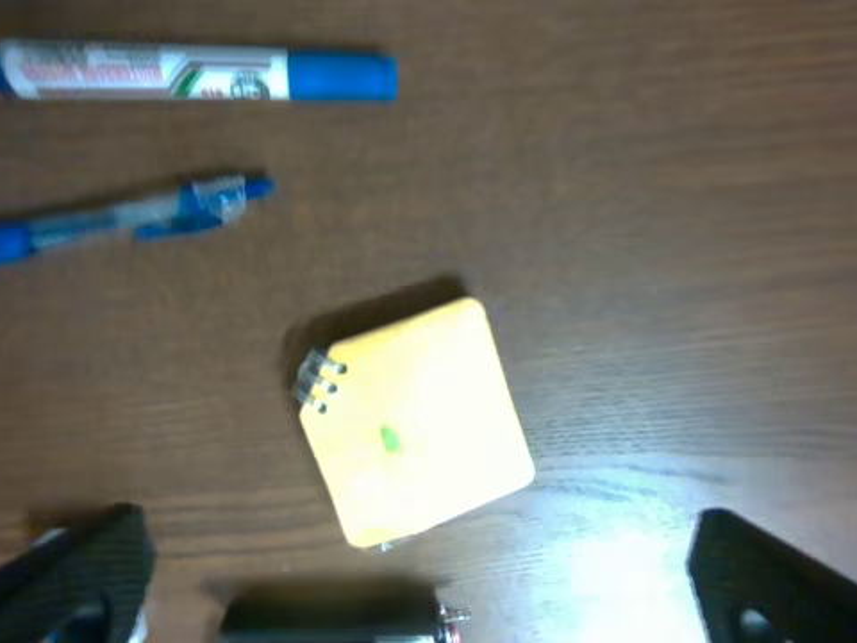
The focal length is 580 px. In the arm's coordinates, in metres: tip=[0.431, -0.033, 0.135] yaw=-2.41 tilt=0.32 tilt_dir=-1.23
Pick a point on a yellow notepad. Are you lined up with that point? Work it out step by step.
Yellow notepad: pixel (411, 422)
Spot straight below the gripper: (383, 365)
Offset right in the picture ≈ 0.010 m
Offset up in the picture ≈ -0.023 m
Picture right, in the arm's axes = (cos(yaw), sin(yaw)) = (cos(-2.41), sin(-2.41)) = (-0.744, -0.668)
Picture up, in the arm's axes = (-sin(yaw), cos(yaw)) = (0.668, -0.744)
Move = offset right · picture right + offset up · picture up = 0.010 · (-0.744, -0.668) + (-0.023) · (0.668, -0.744) = (-0.023, 0.010) m
New position = tip + move = (0.431, -0.033) + (-0.023, 0.010) = (0.408, -0.023) m
Distance to move = √((-0.023)² + 0.010²) = 0.025 m
Lined up (within 0.02 m)? 0.025 ≥ 0.02, so no
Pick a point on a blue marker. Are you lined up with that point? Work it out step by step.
Blue marker: pixel (38, 70)
Spot straight below the gripper: (383, 365)
Offset right in the picture ≈ -0.116 m
Offset up in the picture ≈ 0.104 m
Picture right, in the arm's axes = (cos(yaw), sin(yaw)) = (cos(-2.41), sin(-2.41)) = (-0.744, -0.668)
Picture up, in the arm's axes = (-sin(yaw), cos(yaw)) = (0.668, -0.744)
Move = offset right · picture right + offset up · picture up = -0.116 · (-0.744, -0.668) + 0.104 · (0.668, -0.744) = (0.156, 0.000) m
New position = tip + move = (0.431, -0.033) + (0.156, 0.000) = (0.587, -0.033) m
Distance to move = √(0.156² + 0.000²) = 0.156 m
Lined up (within 0.02 m)? 0.156 ≥ 0.02, so no
